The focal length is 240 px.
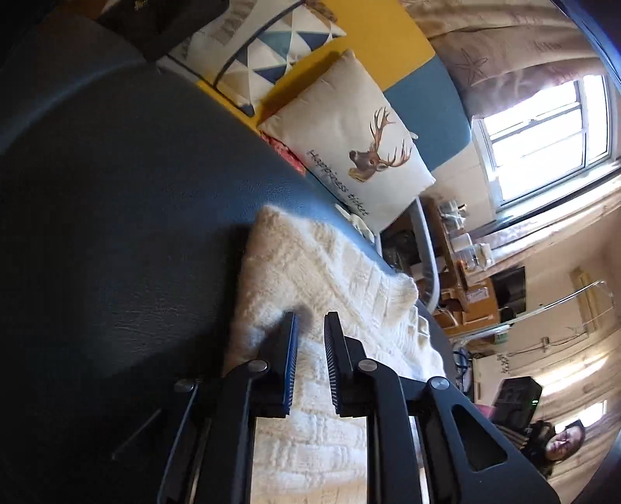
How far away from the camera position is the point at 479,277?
1185 mm

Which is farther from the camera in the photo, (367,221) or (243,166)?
(367,221)

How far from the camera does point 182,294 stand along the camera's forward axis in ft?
0.315

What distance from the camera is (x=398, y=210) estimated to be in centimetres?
70.8

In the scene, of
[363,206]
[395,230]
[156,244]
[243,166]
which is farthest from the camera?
[395,230]

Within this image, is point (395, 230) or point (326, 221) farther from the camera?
point (395, 230)

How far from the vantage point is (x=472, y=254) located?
3.611 ft

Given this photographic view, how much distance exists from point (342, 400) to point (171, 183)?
0.127 m

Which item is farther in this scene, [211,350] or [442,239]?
[442,239]

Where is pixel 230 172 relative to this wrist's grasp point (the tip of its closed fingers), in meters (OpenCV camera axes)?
(-0.049, -0.091, 0.013)

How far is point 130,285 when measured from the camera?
0.258 feet

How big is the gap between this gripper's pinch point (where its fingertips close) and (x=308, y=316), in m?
0.003

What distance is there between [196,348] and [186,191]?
0.080 metres

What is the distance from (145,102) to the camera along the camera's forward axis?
103 millimetres

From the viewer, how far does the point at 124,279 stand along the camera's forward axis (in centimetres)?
7.7

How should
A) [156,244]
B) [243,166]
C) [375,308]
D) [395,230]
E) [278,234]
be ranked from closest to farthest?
[156,244] < [278,234] < [243,166] < [375,308] < [395,230]

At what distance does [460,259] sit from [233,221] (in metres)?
1.290

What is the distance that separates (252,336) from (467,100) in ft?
3.070

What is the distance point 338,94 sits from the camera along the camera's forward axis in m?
0.459

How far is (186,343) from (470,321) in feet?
7.154

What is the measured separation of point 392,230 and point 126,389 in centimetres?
136.3

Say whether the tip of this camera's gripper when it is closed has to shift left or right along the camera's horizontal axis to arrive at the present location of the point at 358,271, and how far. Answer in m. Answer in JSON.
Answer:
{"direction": "right", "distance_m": 0.042}

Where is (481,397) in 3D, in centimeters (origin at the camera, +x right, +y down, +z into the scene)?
(194.2, 154.6, 177.7)

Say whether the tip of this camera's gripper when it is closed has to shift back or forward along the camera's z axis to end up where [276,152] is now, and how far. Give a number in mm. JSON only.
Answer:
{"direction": "forward", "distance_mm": 62}

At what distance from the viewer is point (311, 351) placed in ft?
0.407

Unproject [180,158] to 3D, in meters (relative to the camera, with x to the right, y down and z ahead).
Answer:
(-0.073, -0.058, 0.116)

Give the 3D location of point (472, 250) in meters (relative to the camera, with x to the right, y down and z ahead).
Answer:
(0.921, -0.048, 1.097)
